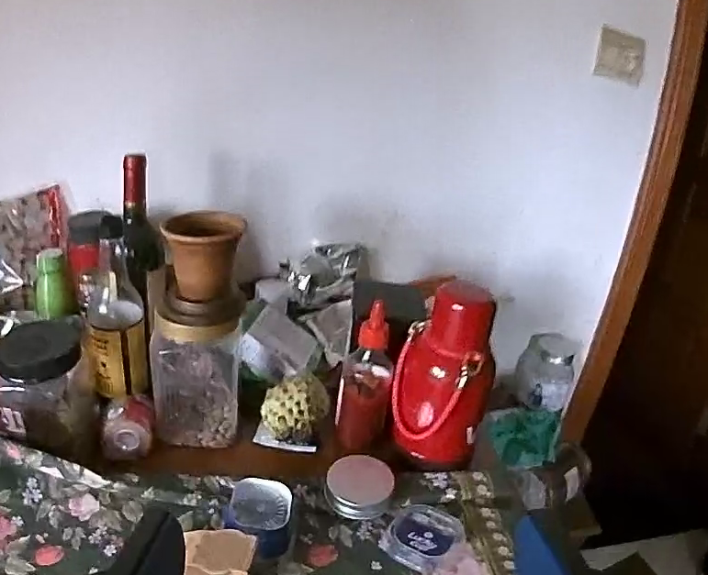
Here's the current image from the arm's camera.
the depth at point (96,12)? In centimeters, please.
65.8

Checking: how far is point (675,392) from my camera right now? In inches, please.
66.3

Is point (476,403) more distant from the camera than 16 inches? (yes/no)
Yes

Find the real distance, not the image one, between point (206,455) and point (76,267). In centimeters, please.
29.3

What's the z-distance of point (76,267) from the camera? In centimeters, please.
65.4

